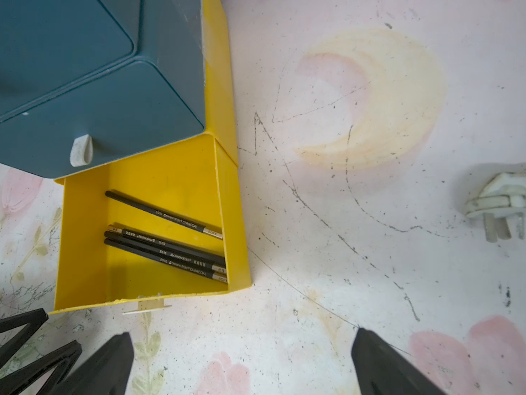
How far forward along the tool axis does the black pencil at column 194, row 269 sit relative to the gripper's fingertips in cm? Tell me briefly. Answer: 13.4 cm or so.
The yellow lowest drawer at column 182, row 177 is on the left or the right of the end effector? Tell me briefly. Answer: Left.
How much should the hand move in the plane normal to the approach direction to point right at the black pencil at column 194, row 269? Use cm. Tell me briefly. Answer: Shift 4.9 cm to the left and 7.5 cm down.
